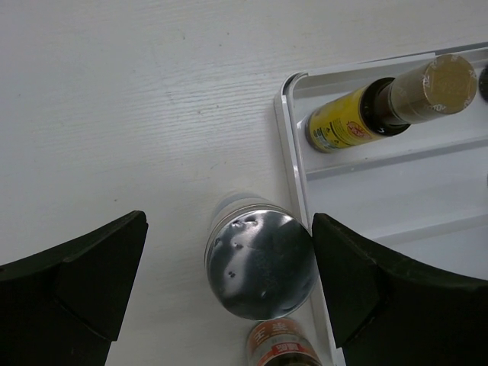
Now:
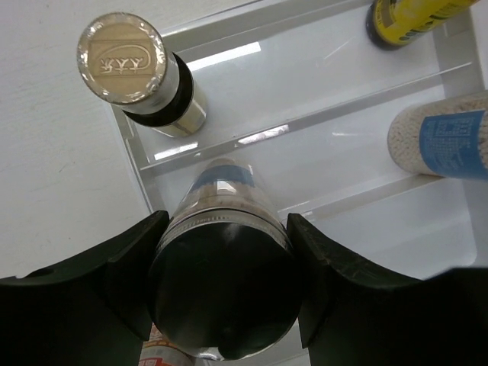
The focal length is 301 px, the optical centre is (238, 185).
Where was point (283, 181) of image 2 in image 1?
[398, 201]
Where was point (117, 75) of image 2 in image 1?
[445, 94]
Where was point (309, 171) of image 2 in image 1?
[421, 196]
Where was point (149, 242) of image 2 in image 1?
on the gripper
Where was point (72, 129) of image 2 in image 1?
[228, 133]
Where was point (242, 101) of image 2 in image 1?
hidden
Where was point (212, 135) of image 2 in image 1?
[346, 154]
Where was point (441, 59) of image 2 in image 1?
out of view
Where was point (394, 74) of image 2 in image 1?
out of view
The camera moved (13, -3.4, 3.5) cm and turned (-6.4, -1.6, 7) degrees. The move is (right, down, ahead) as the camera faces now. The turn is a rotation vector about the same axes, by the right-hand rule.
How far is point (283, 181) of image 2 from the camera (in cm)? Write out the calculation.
Same point in image 1: (398, 201)
Lens distortion: small
Corrected for the turn = (398, 201) rotated by (6.4, 1.6, -7) degrees = (408, 147)
Disparity in x = 408 - 283 = 125 px
Pixels from centre = 408 - 238 = 170 px
Depth = (focal length * move right - pixels from centre * move ahead) / disparity = (301 * 13 - 170 * 3.5) / 125 = (3913 - 595) / 125 = 3318 / 125 = 26.5 cm
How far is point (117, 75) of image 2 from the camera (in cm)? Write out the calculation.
Same point in image 1: (445, 94)
Lens distortion: small
Corrected for the turn = (445, 94) rotated by (6.4, 1.6, -7) degrees = (452, 26)
Disparity in x = 452 - 117 = 335 px
Pixels from centre = 452 - 238 = 214 px
Depth = (focal length * move right - pixels from centre * move ahead) / disparity = (301 * 13 - 214 * 3.5) / 335 = (3913 - 749) / 335 = 3164 / 335 = 9.4 cm
